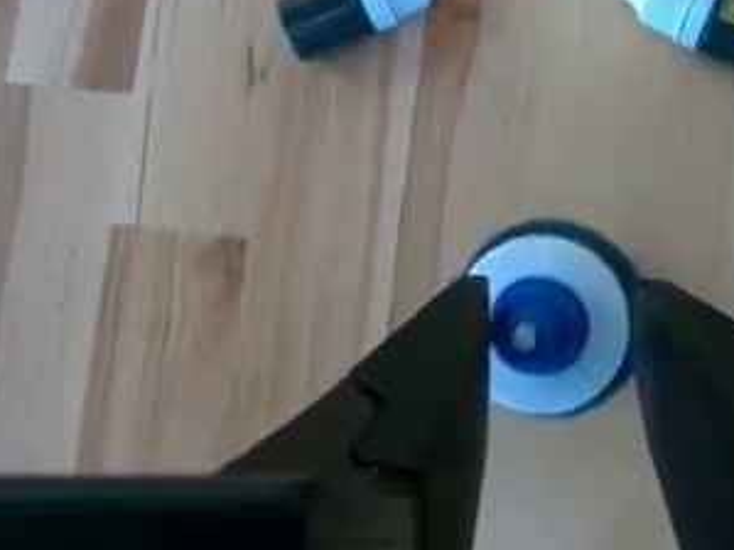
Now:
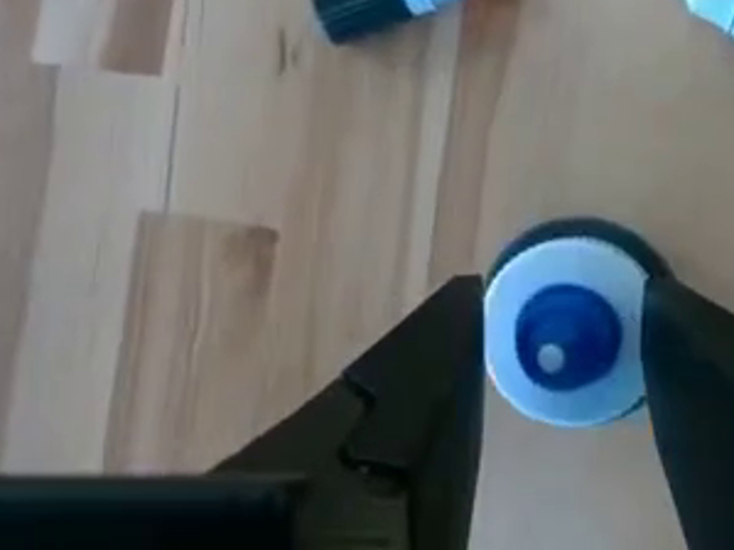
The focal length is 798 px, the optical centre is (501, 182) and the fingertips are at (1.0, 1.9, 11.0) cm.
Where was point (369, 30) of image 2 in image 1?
[335, 46]
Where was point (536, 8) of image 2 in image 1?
[494, 21]
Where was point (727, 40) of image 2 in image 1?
[676, 48]
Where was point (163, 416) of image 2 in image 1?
[135, 421]
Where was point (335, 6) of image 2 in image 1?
[301, 23]
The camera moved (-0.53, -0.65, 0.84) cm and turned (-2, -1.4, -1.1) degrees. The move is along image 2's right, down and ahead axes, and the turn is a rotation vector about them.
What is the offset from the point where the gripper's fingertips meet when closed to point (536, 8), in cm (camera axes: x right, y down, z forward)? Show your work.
In image 1: (494, 21)
Lens distortion: small
Without the rotation = (494, 21) rotated by (2, 1.4, 1.1) degrees = (517, -8)
Disparity in x = 517 − 536 = -19 px
Pixels from centre = 517 − 501 = 16 px
Depth = (focal length × move right − pixels from centre × move ahead) ÷ disparity = (798 × (-0.53) − 16 × 0.84) ÷ (-19) = (-422.94 − 13.44) ÷ (-19) = -436.38 ÷ (-19) = 23.0 cm
Right of the camera = (x − centre x) × depth ÷ focal length = (536 − 501) × 23.0 ÷ 798 = 1.0 cm
Down from the camera = (y − centre y) × depth ÷ focal length = (8 − 182) × 23.0 ÷ 798 = -5.0 cm
Offset = (right, down, depth) − fingertips = (1.0, -5.0, 23.0) − (1.0, 1.9, 11.0) = (0.0, -6.9, 12.0) cm
Would the fingertips close on that exact spot? no
